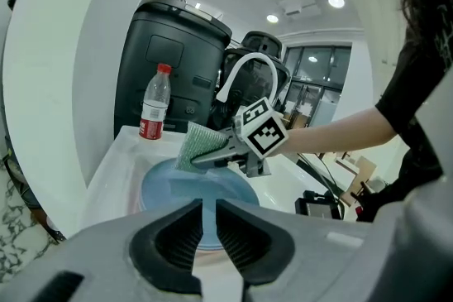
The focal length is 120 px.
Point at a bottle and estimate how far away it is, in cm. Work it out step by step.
Pixel: (156, 99)
Edges: (143, 98), (168, 104)
Size in pixels = sqrt((168 - 143)^2 + (104 - 98)^2) = 26 px
Actual size ≈ 6.2 cm
Depth = focal length * actual size / size in pixels = 120 * 6.2 / 26 = 28.6 cm
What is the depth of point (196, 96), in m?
0.66
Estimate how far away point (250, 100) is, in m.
0.92
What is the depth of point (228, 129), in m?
0.30
